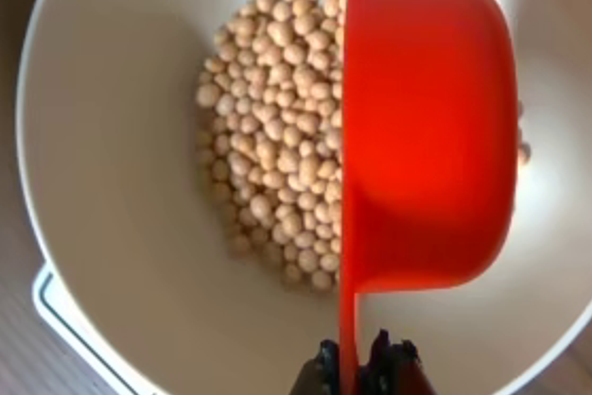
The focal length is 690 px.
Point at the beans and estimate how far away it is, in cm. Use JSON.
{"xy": [274, 147], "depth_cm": 23.2}
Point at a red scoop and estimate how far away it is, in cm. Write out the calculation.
Location: (427, 132)
Edges: (342, 186), (514, 186)
Apparent span = 514 − 342 = 172 px
Real span ≈ 2.5 cm
Depth = focal length × real span ÷ apparent span = 690 × 2.5 ÷ 172 = 10.0 cm
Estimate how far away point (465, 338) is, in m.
0.189
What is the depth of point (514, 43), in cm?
21.5
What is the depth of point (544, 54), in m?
0.202
